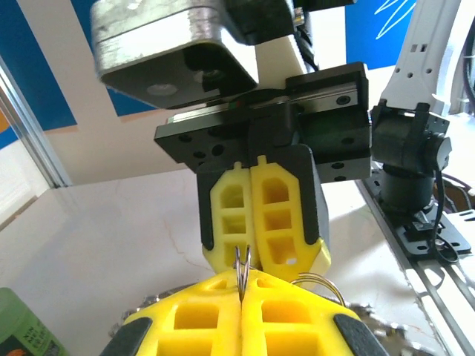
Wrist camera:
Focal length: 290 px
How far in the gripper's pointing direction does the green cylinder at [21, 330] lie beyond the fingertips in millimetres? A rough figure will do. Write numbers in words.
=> One hundred seven millimetres.
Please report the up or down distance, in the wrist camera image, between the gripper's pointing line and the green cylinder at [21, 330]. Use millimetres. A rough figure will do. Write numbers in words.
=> One hundred sixty-eight millimetres down.
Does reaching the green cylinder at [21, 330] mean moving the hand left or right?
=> Left.
